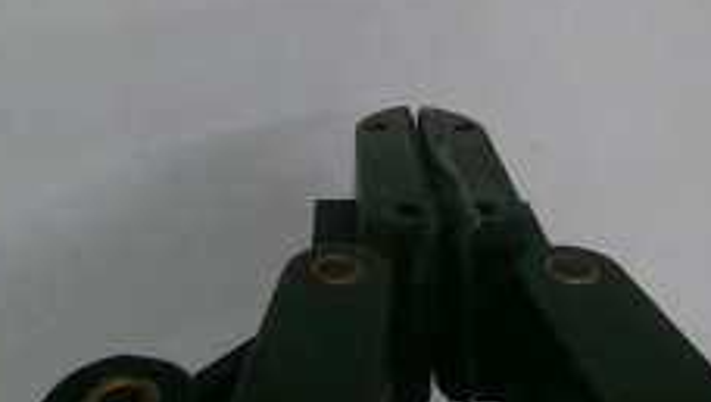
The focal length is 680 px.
Please report the distance between the lens and the spot at <550, 263>. In cm, please. Leave out the unit.

7.7

Give the depth of the spot at <622, 7> relative to the camera. In cm, please. Leave out the unit.

16.7

what depth is the spot at <179, 213> at
In cm, please. Leave out the unit.

12.8

